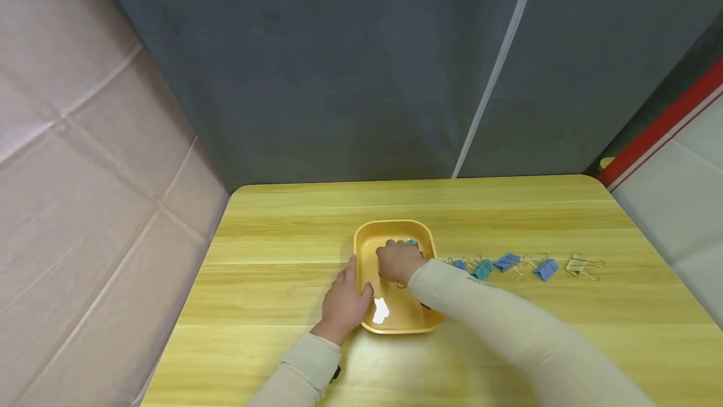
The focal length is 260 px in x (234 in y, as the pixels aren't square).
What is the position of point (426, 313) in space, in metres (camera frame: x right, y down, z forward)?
(0.121, 0.234, 0.501)

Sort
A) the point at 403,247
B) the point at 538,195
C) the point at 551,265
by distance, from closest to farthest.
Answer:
the point at 403,247
the point at 551,265
the point at 538,195

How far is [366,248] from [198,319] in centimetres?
36.9

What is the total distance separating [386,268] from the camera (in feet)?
1.451

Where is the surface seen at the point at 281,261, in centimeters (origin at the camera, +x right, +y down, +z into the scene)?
(-18.4, 14.7, 59.6)

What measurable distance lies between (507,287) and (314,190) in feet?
1.683

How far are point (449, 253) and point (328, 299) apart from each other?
28.4cm

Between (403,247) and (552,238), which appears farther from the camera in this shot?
(552,238)

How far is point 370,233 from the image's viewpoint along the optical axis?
1.923 ft

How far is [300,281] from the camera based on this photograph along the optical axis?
0.564 m

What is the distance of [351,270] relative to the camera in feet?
1.602

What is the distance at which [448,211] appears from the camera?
660 millimetres

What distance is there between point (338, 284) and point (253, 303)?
0.201m

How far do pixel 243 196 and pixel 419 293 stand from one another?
0.563 m

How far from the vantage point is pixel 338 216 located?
66.3cm

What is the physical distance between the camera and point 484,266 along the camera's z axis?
54.3 cm

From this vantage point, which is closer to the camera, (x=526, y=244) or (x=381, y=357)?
(x=381, y=357)

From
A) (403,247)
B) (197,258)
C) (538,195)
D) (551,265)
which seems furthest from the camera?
(538,195)

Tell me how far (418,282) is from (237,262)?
1.413 feet

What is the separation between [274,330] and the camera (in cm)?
50.2

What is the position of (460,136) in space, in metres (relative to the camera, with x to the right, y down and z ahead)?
(0.223, -0.169, 0.604)

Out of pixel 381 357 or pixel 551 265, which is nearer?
pixel 381 357

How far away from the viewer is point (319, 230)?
643mm
